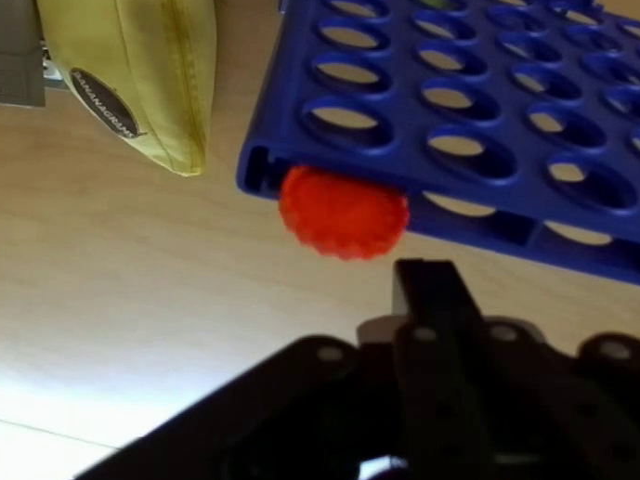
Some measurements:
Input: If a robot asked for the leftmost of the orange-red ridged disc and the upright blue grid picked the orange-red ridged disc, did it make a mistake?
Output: no
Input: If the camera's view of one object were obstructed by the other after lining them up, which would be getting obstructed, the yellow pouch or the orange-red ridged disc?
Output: the yellow pouch
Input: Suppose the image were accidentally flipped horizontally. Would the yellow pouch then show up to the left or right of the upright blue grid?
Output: right
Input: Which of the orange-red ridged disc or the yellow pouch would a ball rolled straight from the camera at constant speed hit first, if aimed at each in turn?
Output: the orange-red ridged disc
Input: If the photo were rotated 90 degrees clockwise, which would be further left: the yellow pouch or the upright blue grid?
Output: the upright blue grid
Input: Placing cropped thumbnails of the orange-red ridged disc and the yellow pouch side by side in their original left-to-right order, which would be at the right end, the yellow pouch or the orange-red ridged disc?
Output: the orange-red ridged disc
